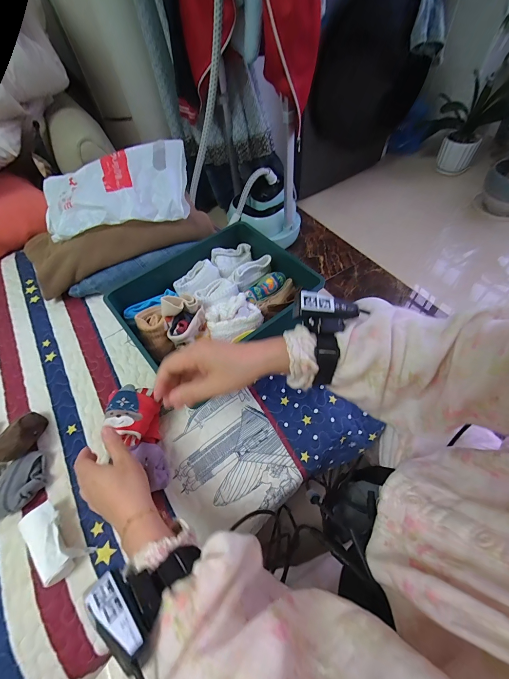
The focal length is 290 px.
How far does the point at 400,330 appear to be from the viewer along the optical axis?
0.32 metres

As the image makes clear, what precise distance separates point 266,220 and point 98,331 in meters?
0.89

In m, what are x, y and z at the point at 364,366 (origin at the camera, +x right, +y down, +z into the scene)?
(0.119, 0.029, 0.313)

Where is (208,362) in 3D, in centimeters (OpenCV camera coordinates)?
(-4.8, 2.4, 30.8)

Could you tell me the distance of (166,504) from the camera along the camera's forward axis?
0.41 meters

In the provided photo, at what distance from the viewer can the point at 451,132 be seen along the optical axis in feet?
5.07

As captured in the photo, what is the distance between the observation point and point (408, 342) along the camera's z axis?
310 mm

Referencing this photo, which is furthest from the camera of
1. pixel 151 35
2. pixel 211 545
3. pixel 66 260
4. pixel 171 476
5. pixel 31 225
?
pixel 151 35

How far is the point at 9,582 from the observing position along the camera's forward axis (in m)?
0.37

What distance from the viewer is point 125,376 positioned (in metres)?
0.53

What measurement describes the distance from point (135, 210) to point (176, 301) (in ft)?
0.83

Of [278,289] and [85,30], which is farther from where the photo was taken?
[85,30]

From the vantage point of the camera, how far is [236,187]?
137.8cm

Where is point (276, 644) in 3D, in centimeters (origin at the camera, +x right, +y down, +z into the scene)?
(1.7, 23.0, 21.9)

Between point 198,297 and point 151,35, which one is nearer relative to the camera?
point 198,297

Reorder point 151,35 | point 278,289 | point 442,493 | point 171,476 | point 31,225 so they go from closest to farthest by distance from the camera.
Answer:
point 442,493, point 171,476, point 278,289, point 31,225, point 151,35

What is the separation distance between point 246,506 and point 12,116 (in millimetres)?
1170

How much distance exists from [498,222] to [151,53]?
1.70 m

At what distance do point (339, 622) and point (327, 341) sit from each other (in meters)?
0.26

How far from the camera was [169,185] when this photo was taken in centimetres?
59.6

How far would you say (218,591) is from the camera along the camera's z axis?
0.24 meters

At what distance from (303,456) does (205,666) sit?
0.27m
